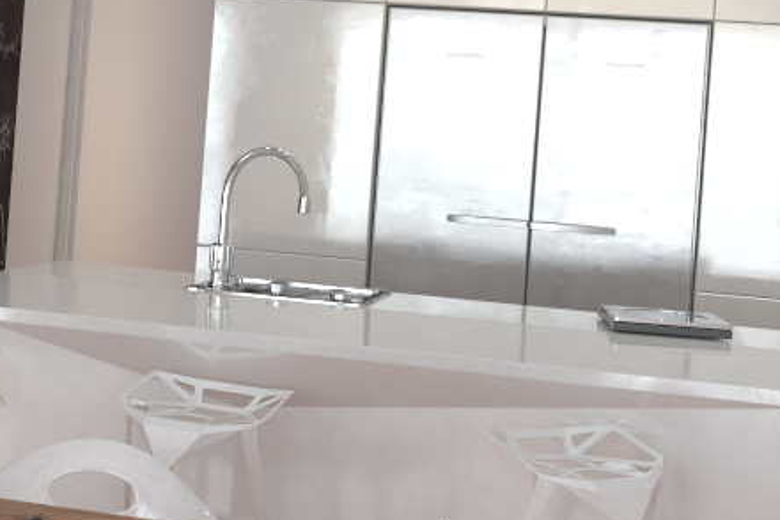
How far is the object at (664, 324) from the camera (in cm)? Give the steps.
Edge pixels: (599, 318), (731, 327)
True span: about 34.9 cm
Apparent span = sqrt((731 - 599)^2 + (327 - 318)^2) = 132 px
Focal length: about 1570 px
Depth = focal length * true span / apparent span = 1570 * 34.9 / 132 = 415.1 cm
